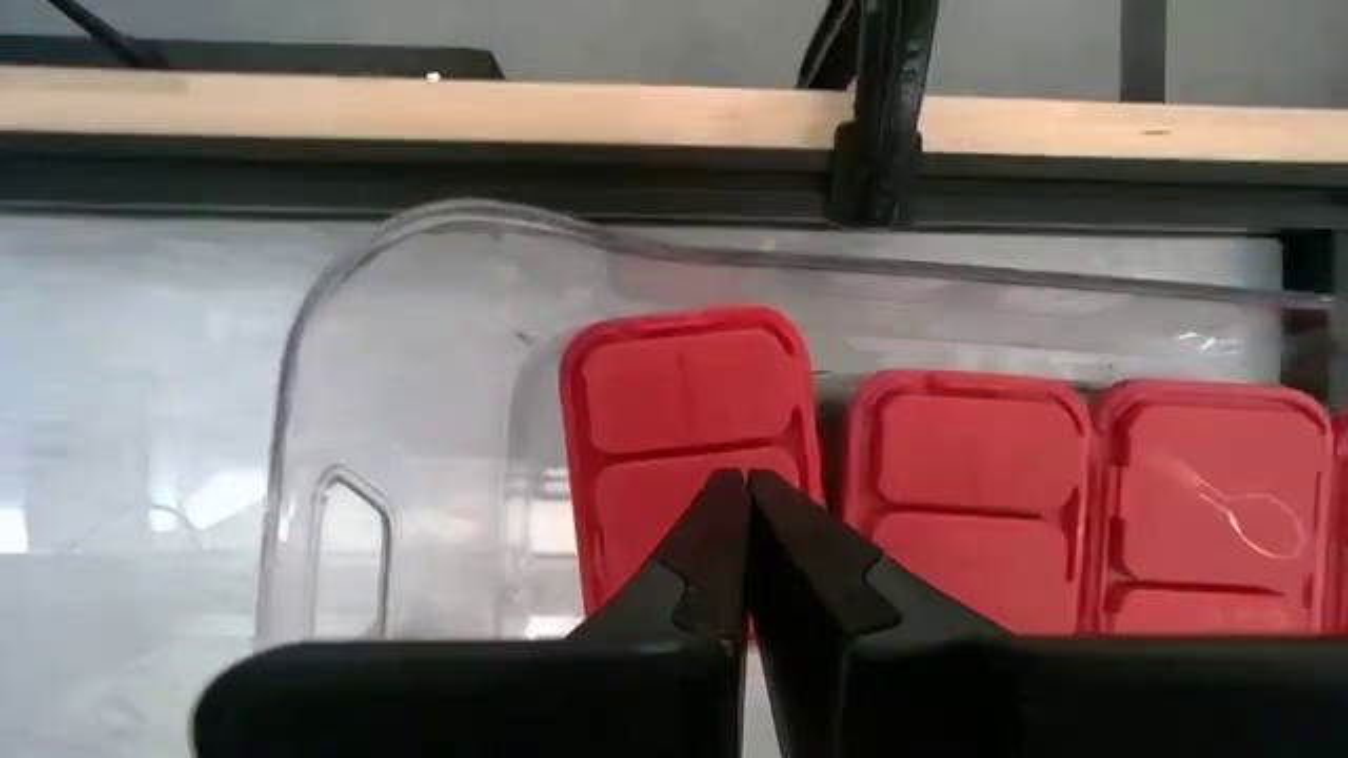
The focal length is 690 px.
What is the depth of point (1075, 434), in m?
0.134
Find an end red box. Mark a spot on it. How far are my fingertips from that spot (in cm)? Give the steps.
Where the fingertips would meet: pixel (752, 497), depth ≈ 10.9 cm
End red box: pixel (685, 411), depth ≈ 13.1 cm
Ahead = object depth − fingertip depth = 13.1 − 10.9 = 2.2 cm
Right of the fingertips ≈ -1.1 cm
Down from the fingertips ≈ -1.3 cm
Total distance = √(ahead² + right² + down²) = √(2.2² + (-1.1)² + (-1.3)²) = 2.8 cm
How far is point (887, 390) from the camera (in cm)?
13.3
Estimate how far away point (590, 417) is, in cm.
13.0
